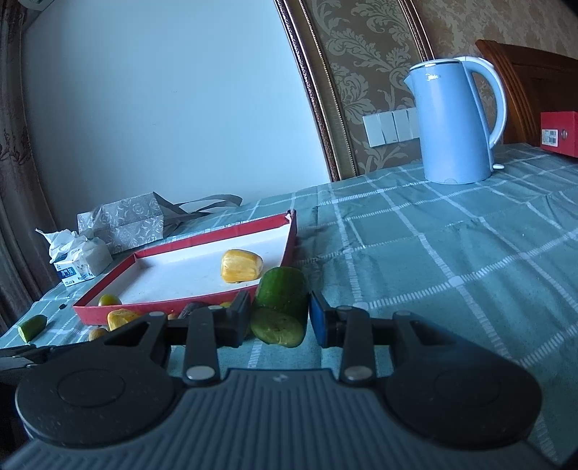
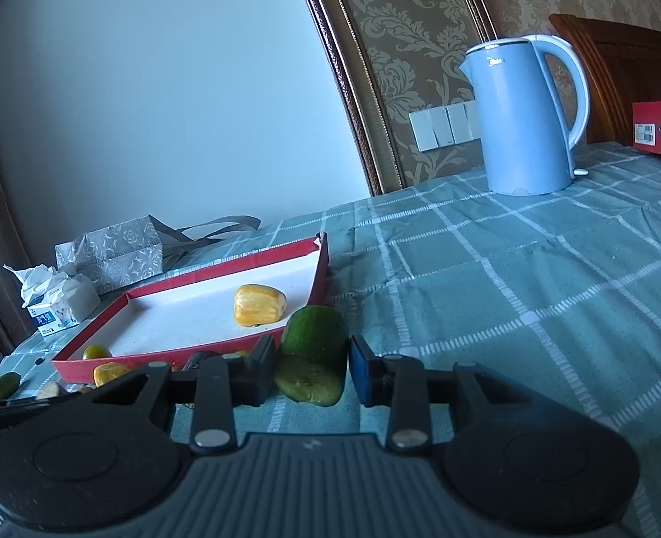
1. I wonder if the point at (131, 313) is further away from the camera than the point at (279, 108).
nope
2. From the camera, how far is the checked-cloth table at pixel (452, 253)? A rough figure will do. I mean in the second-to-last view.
23 centimetres
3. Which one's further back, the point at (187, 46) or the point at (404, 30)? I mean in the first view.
the point at (187, 46)
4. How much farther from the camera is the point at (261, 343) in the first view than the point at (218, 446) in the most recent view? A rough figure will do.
15 centimetres
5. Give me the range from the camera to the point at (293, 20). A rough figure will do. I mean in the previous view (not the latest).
57 centimetres
